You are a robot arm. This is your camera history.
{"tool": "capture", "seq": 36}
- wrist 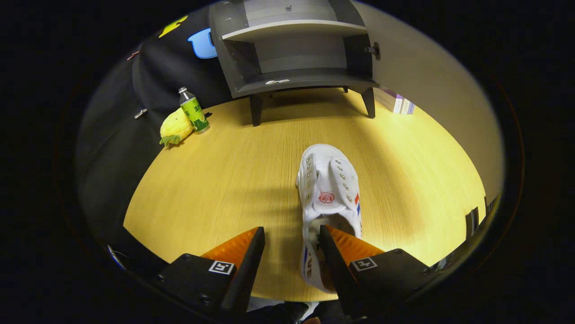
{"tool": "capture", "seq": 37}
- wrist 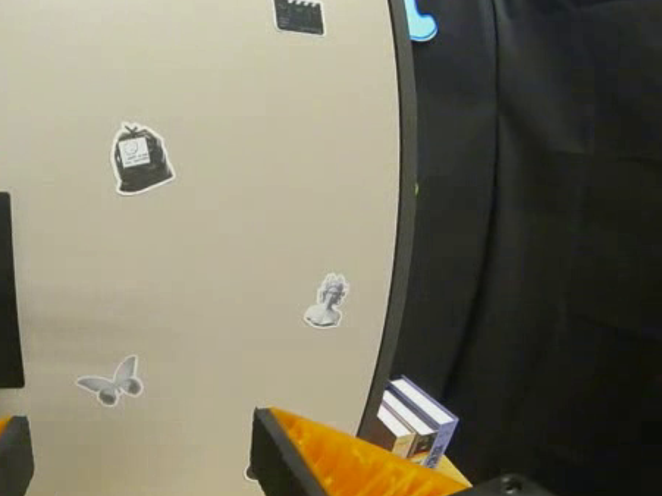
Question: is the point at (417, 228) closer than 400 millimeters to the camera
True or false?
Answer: False.

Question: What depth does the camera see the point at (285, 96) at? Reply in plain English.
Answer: Maybe 317 millimeters.

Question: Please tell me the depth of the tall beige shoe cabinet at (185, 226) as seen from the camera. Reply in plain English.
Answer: 296 millimeters.

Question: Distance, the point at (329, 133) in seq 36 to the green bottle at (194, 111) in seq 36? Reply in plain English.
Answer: They're about 445 millimeters apart.

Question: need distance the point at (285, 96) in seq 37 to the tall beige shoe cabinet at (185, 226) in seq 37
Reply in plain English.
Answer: I'd say 124 millimeters.

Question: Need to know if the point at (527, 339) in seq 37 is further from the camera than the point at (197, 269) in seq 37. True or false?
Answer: True.

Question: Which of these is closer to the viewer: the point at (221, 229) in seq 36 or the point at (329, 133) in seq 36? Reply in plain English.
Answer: Closer: the point at (221, 229) in seq 36

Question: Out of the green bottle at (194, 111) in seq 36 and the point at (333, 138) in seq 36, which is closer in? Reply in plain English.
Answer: The point at (333, 138) in seq 36 is closer.

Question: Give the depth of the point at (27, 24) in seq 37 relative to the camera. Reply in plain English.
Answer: 216 millimeters from the camera.

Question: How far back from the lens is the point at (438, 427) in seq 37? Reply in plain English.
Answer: I'd say 615 millimeters.

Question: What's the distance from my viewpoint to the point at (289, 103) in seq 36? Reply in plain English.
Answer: 516 millimeters, roughly.

